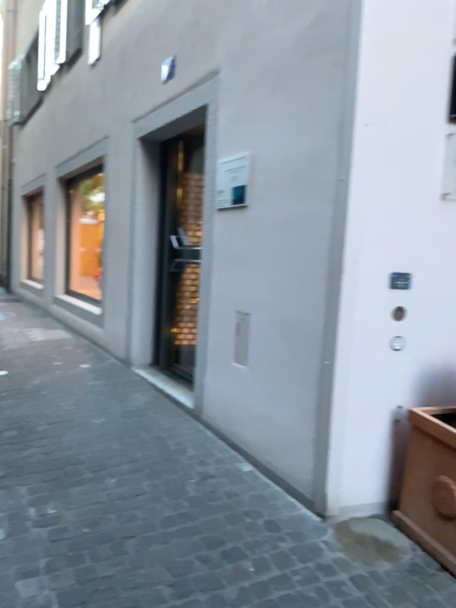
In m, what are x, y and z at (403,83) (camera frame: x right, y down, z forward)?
(0.77, -0.94, 2.23)

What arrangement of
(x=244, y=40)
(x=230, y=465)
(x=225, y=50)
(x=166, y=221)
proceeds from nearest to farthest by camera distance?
1. (x=230, y=465)
2. (x=244, y=40)
3. (x=225, y=50)
4. (x=166, y=221)

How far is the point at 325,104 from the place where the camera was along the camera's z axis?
237cm

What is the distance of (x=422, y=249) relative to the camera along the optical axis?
236 centimetres

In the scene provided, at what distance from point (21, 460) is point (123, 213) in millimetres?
2731

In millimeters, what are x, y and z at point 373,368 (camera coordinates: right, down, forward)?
(665, 323, 2326)

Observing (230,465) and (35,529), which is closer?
(35,529)

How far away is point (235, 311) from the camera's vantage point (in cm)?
312

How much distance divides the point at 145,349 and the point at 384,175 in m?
3.07

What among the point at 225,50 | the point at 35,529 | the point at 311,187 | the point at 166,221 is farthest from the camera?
the point at 166,221

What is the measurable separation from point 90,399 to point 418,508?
2428 millimetres

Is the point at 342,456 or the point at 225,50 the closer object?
the point at 342,456

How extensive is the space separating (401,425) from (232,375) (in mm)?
1071

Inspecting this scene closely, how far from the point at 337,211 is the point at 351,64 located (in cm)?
63

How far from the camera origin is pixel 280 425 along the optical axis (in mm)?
2666

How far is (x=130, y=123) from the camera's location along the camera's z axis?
4750 millimetres

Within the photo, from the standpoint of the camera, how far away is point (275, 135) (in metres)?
2.73

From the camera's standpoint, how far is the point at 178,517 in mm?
2297

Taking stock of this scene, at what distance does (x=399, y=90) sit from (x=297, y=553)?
2.01m

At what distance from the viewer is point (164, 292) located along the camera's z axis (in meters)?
4.72

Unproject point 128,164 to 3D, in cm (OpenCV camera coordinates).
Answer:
(-93, -125, 479)

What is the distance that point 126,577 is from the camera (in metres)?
1.90

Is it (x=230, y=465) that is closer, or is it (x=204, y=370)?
(x=230, y=465)
